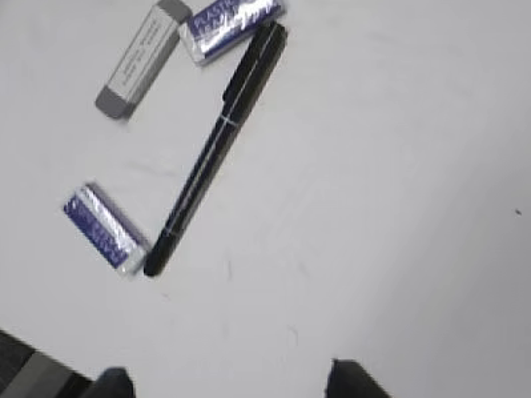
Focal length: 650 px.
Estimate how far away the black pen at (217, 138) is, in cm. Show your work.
Actual span ≈ 13.7 cm
Edge pixels: (147, 275), (277, 24)
Apparent span = √((277 - 147)² + (275 - 24)²) = 283 px
Depth = focal length × actual span / apparent span = 650 × 13.7 / 283 = 31.5 cm
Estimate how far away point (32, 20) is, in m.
0.332
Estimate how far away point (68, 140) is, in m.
0.339
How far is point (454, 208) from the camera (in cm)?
30.4
